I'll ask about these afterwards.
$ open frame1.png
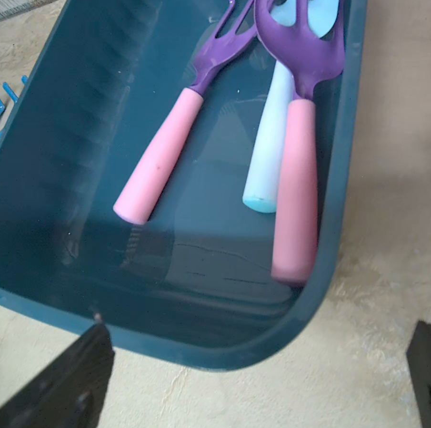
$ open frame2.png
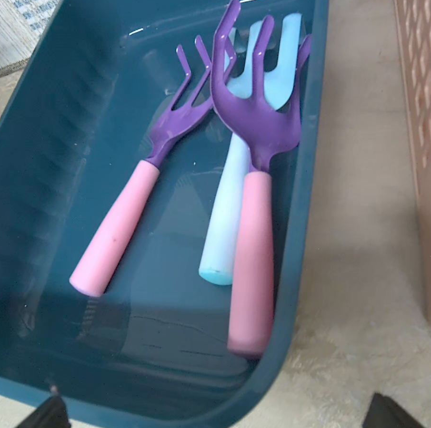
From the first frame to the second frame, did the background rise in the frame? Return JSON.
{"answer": "no"}
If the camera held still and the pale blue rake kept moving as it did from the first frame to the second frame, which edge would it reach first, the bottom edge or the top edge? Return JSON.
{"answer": "the bottom edge"}
